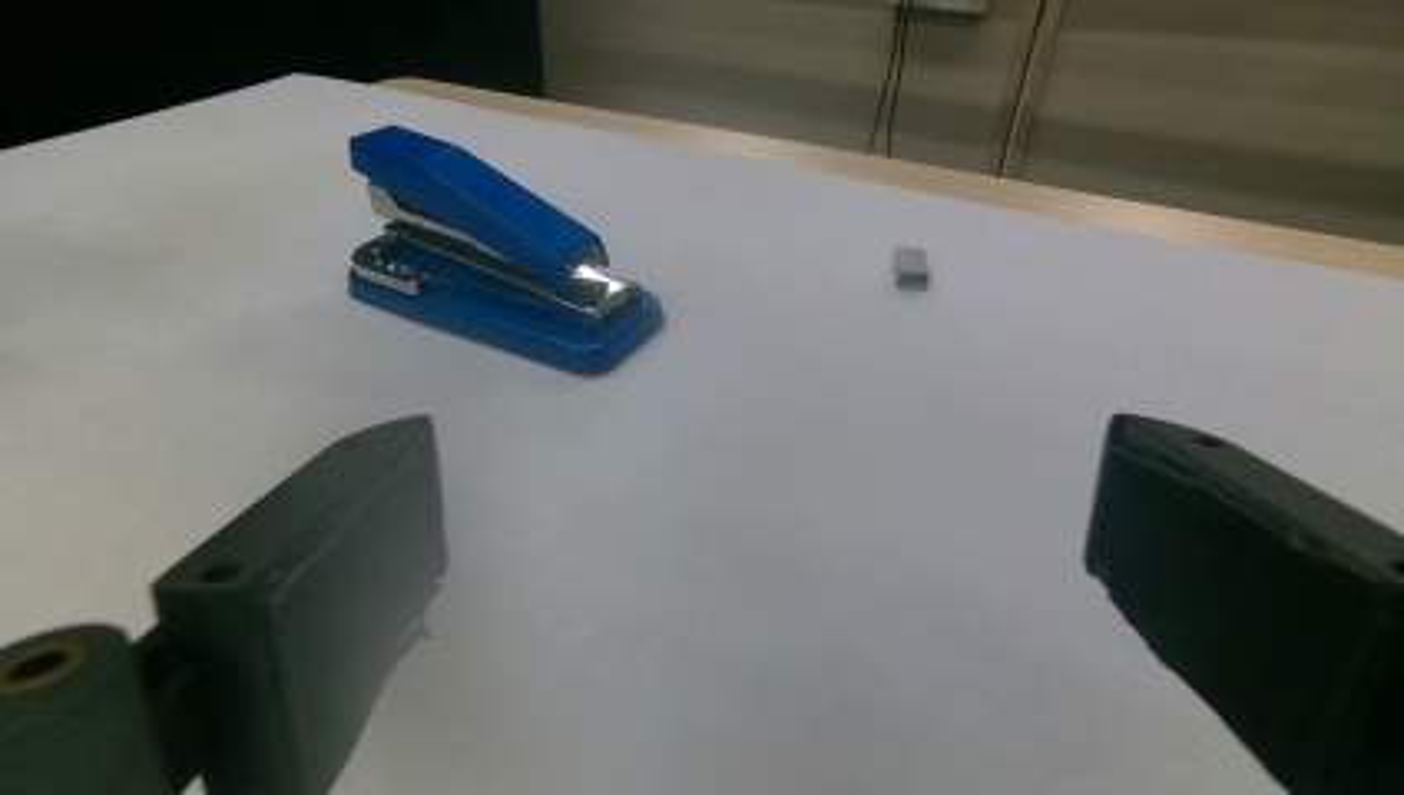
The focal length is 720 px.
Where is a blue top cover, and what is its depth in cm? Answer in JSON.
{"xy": [425, 170], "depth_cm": 26.4}
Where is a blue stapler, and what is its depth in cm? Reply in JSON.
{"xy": [485, 263], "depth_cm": 27.3}
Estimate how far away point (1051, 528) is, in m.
0.198
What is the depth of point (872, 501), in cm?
20.7
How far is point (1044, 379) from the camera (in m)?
0.252
